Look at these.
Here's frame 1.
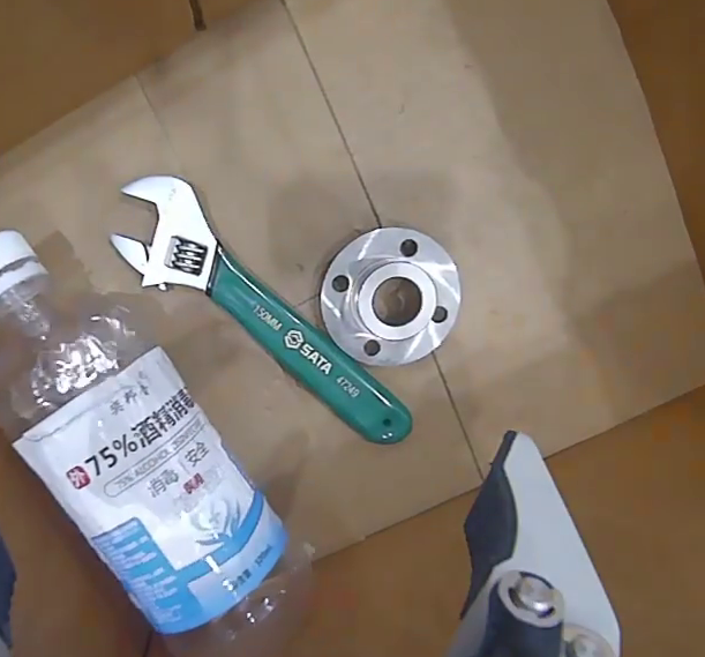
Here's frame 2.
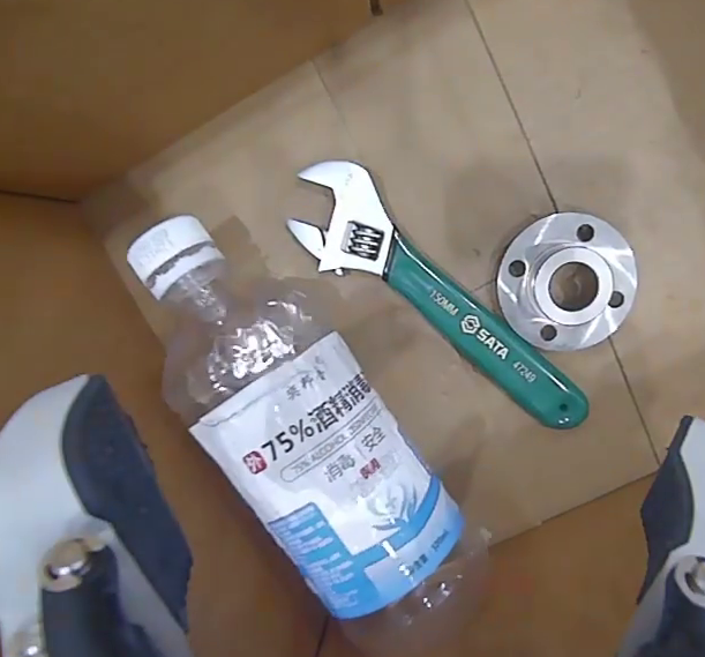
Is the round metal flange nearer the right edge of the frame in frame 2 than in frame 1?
yes
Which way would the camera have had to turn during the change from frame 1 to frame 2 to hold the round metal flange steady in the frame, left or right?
right
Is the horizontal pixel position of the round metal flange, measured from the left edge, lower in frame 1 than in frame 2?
yes
